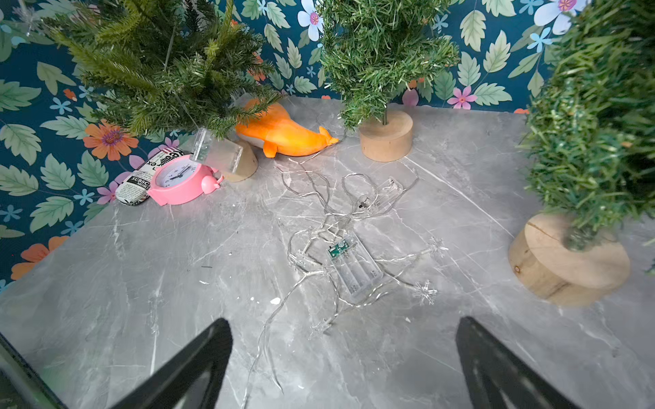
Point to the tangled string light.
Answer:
(355, 267)

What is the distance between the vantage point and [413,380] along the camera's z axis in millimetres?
243

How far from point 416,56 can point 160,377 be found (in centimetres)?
37.1

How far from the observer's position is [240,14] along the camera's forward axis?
2.044 feet

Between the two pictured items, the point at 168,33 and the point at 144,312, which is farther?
the point at 144,312

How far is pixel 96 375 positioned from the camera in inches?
11.53

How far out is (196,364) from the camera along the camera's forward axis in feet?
0.26

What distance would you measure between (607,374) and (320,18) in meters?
0.72

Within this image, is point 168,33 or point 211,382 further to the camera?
point 168,33

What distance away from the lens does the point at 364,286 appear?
312 mm

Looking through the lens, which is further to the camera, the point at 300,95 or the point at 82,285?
the point at 300,95

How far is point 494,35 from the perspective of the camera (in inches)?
18.03

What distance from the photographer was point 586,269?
237 mm

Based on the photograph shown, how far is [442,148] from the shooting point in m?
0.46

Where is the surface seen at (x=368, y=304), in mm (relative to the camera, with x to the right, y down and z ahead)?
(40, 127, 298)

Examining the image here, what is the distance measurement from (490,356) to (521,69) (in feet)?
1.98

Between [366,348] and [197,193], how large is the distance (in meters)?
0.42

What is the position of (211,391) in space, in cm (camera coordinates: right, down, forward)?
(-4.8, 6.7, 8.6)
